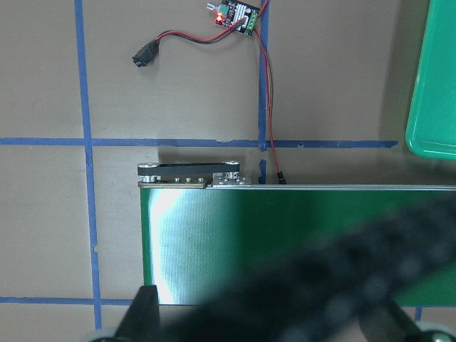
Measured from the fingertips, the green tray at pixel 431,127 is 403mm away.
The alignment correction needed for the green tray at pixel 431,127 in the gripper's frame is 257mm right and 85mm up.
